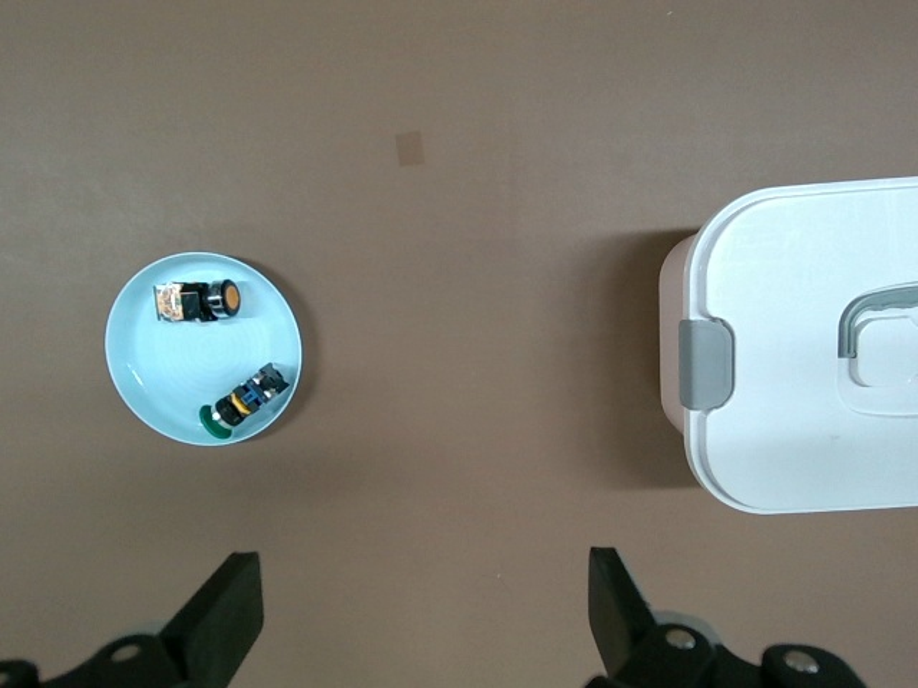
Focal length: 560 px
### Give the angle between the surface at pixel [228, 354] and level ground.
about 1°

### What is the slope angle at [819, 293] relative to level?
about 1°

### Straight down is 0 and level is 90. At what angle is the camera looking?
about 8°

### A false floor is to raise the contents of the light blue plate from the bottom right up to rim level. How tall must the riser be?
about 1.5 centimeters

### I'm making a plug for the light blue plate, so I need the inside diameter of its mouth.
about 17.4 centimeters

